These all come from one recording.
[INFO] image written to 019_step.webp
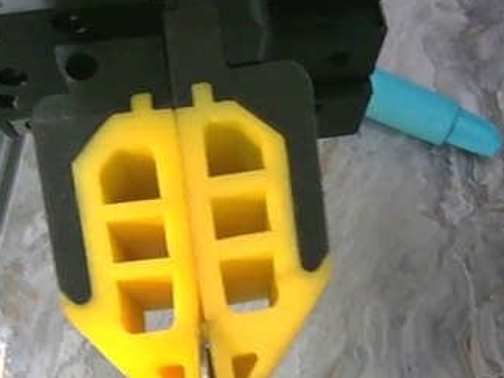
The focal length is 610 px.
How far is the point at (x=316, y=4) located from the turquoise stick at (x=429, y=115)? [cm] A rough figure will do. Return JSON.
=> {"estimate_cm": 28}
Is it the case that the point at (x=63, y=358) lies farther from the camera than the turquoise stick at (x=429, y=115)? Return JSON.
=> {"estimate": false}
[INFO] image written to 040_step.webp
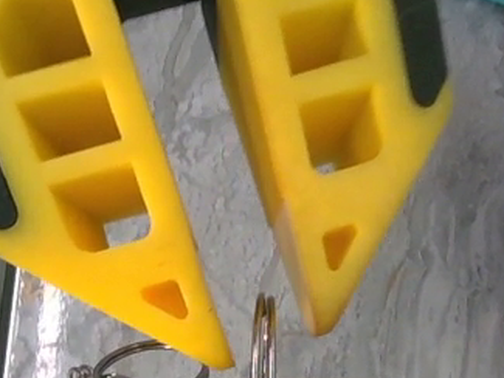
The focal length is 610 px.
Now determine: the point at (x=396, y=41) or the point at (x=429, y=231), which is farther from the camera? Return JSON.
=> {"estimate": "point at (x=429, y=231)"}
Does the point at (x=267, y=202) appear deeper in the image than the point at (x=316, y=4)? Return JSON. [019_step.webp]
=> {"estimate": false}
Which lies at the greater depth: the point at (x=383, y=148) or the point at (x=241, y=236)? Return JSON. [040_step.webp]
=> {"estimate": "point at (x=241, y=236)"}
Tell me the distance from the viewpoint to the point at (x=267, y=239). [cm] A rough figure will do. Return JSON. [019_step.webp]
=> {"estimate_cm": 11}
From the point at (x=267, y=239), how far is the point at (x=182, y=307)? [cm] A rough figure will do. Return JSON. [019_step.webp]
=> {"estimate_cm": 2}
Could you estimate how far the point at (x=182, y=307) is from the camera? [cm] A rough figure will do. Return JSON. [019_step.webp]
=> {"estimate_cm": 11}
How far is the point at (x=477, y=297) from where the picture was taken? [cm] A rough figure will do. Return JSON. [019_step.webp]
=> {"estimate_cm": 35}
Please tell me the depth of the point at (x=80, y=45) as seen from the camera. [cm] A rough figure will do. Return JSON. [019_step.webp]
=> {"estimate_cm": 12}
